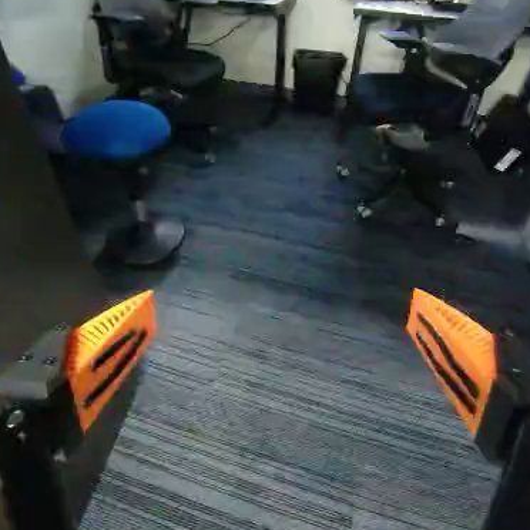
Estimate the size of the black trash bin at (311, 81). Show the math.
Real span: about 30.8 cm
Edges: (294, 80), (337, 84)
Apparent span = sqrt((337 - 294)^2 + (84 - 80)^2) = 43 px
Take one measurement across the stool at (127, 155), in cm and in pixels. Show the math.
Real span: about 59.1 cm
Edges: (99, 103), (177, 250)
Apparent span = sqrt((177 - 99)^2 + (250 - 103)^2) = 166 px
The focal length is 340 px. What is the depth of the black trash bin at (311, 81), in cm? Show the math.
Depth = focal length * real span / apparent span = 340 * 30.8 / 43 = 243.5 cm
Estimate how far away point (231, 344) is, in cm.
111.8
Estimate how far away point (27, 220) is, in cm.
51.5
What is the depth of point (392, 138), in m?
1.469
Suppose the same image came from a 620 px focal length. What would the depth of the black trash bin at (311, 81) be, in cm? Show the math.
Depth = focal length * real span / apparent span = 620 * 30.8 / 43 = 444.1 cm
